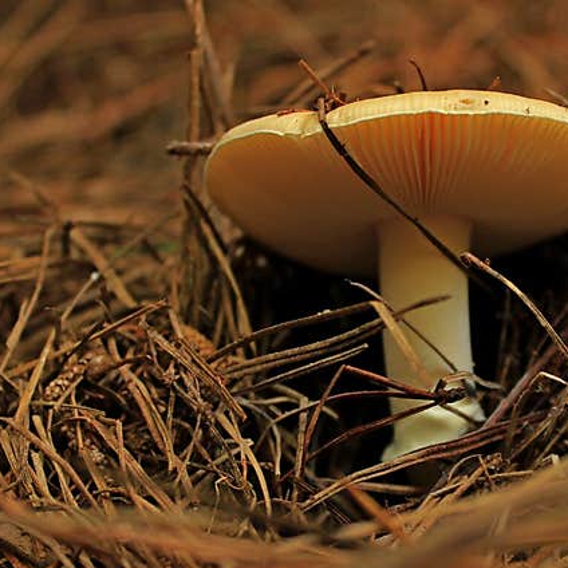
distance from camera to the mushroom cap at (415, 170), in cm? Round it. 25 cm
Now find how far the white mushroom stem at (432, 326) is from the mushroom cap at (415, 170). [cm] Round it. 4 cm
